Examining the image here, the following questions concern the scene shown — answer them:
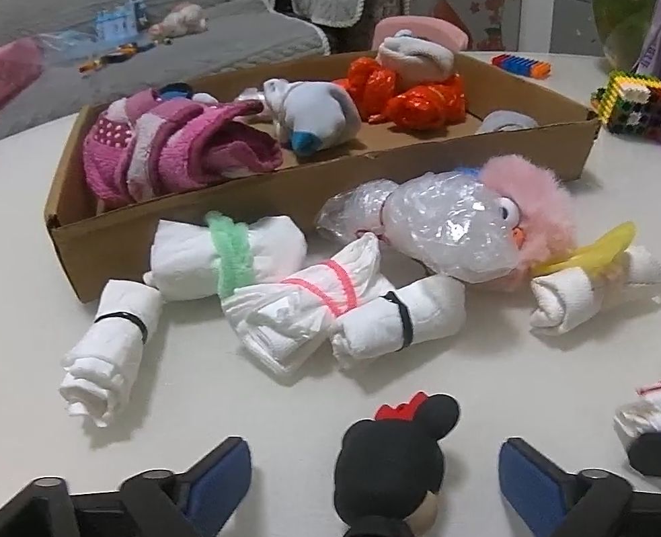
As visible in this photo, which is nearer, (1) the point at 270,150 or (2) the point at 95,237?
(2) the point at 95,237

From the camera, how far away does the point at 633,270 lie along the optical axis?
19.3 cm

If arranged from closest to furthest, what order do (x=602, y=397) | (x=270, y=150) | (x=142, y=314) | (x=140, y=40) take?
(x=602, y=397)
(x=142, y=314)
(x=270, y=150)
(x=140, y=40)

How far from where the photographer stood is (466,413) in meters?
0.170

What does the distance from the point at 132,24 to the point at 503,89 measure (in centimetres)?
136.5

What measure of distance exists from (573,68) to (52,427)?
69.6cm

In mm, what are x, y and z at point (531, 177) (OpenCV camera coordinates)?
(90, -44, 215)

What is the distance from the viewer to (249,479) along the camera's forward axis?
13.3 cm

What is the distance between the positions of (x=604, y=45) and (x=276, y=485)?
0.675 metres

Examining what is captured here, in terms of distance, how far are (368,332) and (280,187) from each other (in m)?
0.089

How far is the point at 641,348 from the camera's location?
0.188 meters

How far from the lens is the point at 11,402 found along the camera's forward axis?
7.40 inches

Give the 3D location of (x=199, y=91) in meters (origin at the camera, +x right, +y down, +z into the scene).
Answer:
(-0.111, -0.150, 0.397)

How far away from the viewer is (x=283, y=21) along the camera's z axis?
1264mm

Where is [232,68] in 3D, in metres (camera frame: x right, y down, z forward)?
(-0.238, -0.482, 1.126)

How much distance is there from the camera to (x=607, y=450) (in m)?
0.150

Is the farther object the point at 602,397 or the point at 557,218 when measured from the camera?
the point at 557,218

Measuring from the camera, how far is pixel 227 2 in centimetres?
147.1

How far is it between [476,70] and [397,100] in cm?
9.0

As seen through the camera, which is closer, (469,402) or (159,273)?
(469,402)

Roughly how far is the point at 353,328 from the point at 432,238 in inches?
1.79

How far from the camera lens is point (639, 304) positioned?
21.1cm

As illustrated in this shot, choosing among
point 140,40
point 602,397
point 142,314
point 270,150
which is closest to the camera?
point 602,397
